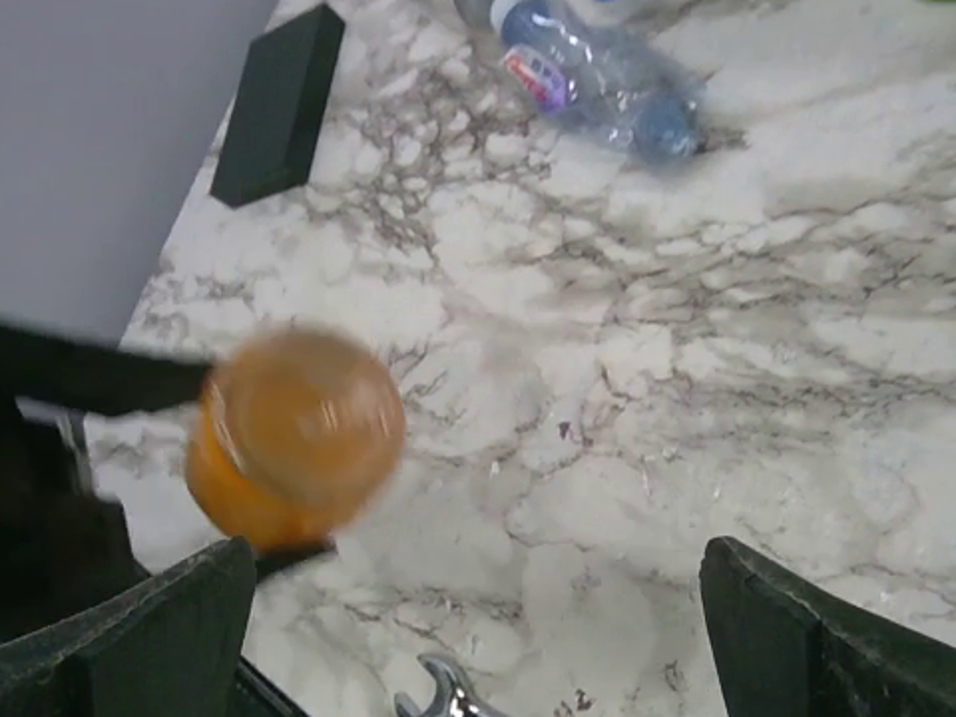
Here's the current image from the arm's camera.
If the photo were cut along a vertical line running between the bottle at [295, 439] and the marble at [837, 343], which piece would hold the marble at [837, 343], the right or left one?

Right.

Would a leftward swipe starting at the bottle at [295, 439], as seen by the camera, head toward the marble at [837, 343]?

No.

